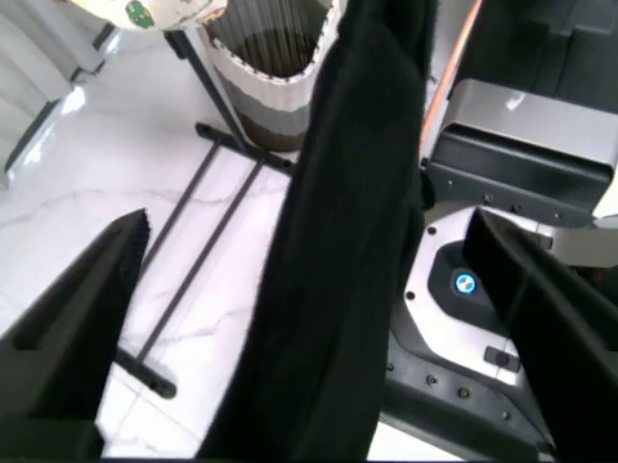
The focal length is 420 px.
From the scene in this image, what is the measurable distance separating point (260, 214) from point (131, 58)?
0.876 meters

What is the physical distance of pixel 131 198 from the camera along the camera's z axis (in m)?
1.362

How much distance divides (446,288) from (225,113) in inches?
37.18

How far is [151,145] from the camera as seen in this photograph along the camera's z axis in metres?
1.422

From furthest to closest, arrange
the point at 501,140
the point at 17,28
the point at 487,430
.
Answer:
1. the point at 17,28
2. the point at 501,140
3. the point at 487,430

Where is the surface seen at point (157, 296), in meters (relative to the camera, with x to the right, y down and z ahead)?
(-0.454, 0.196, 1.221)

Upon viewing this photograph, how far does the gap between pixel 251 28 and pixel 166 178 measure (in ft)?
1.814

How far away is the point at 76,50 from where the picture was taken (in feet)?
4.835

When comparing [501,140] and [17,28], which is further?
[17,28]

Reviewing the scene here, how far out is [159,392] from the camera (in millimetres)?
1091

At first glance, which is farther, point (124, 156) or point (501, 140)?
point (124, 156)

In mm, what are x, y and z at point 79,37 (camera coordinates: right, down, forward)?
(-844, -715, 1465)

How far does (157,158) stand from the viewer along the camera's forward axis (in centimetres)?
140.2

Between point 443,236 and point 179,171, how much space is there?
3.794ft

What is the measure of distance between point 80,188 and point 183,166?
0.390 meters

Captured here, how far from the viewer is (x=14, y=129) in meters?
1.452

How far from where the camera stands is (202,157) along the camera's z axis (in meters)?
1.372

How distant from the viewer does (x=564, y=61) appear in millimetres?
407

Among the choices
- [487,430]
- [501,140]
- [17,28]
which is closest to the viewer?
[487,430]

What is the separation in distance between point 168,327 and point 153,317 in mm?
58

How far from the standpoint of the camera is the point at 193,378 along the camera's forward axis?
1122mm

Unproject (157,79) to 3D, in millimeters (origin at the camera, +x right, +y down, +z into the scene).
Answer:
(-565, -571, 1519)

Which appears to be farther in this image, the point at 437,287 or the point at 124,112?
the point at 124,112
